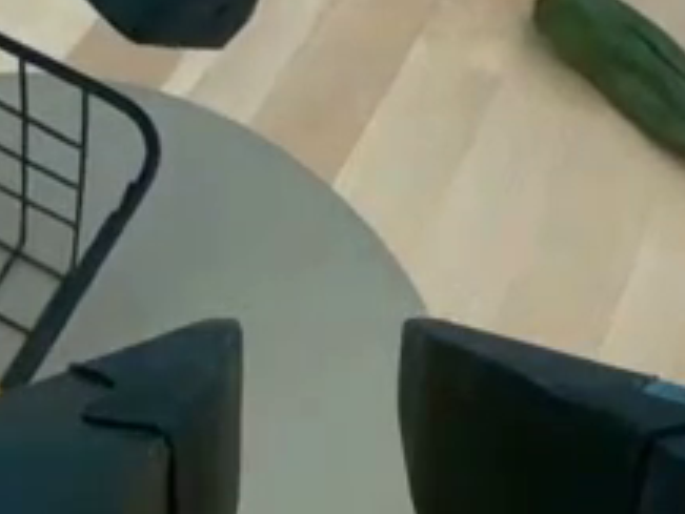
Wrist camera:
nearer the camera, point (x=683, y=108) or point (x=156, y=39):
Point (x=156, y=39)
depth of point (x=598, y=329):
48.6cm
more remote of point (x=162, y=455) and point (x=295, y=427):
Point (x=295, y=427)
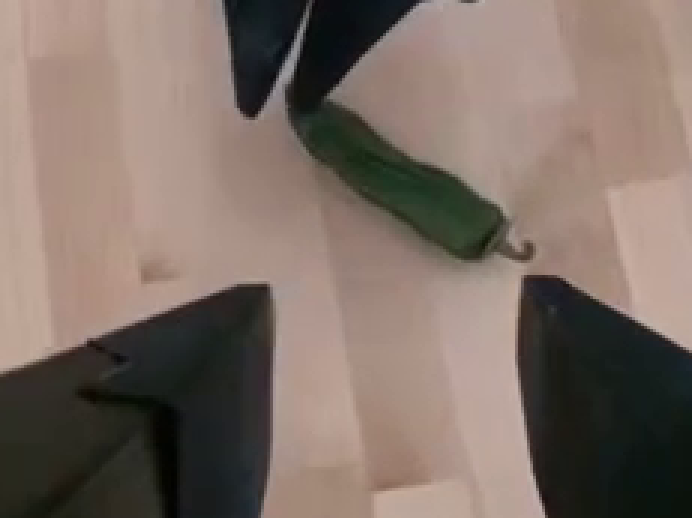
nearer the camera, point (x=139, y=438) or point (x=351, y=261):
Point (x=139, y=438)
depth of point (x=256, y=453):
9.8cm
